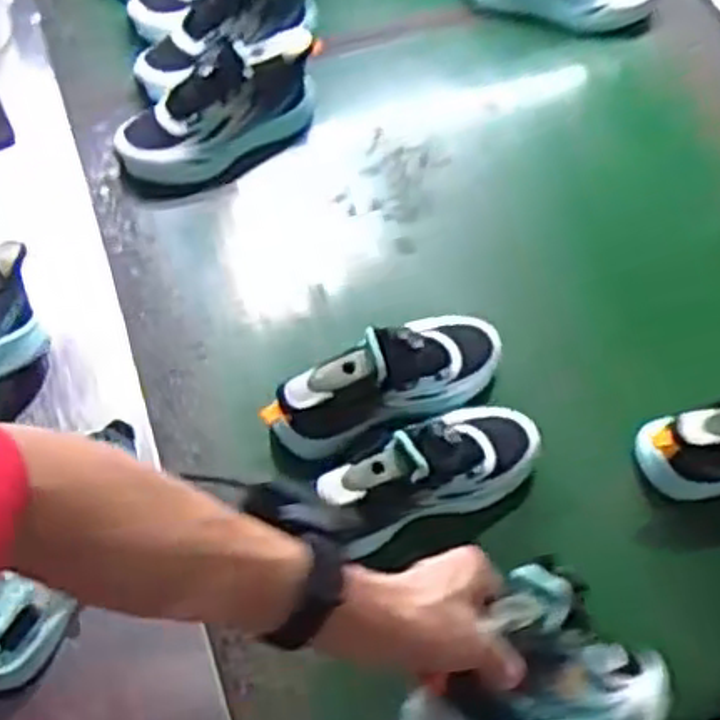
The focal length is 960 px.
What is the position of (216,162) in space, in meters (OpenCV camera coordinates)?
(-0.153, -0.209, 0.997)

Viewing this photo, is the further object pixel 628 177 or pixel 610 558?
pixel 628 177

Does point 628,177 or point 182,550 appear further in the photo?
point 628,177

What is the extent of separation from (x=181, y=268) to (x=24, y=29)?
1.241 feet

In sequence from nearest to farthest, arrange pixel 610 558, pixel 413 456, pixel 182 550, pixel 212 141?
pixel 182 550 < pixel 413 456 < pixel 610 558 < pixel 212 141

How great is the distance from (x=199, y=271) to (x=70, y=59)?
335 millimetres

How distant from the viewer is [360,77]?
3.785ft

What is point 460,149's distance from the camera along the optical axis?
108.8 cm

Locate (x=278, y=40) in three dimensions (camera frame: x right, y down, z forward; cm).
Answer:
(-8.6, -33.5, 98.4)

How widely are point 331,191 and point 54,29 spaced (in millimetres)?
383

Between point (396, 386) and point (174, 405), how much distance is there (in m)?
0.234

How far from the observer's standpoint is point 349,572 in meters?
0.540

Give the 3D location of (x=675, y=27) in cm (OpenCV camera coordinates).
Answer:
(37.2, -39.6, 115.8)

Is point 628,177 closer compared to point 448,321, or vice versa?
point 448,321

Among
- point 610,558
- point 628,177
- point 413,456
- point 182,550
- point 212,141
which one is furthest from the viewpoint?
point 628,177

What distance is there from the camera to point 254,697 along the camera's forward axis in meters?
0.808

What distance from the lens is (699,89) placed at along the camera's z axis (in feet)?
3.749

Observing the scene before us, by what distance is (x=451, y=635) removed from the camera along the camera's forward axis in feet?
1.840

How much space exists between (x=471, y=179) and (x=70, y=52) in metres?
0.477

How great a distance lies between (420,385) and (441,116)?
474 mm

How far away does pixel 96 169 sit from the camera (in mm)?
1027

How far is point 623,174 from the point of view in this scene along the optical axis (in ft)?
3.591

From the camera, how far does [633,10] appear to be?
1.145m
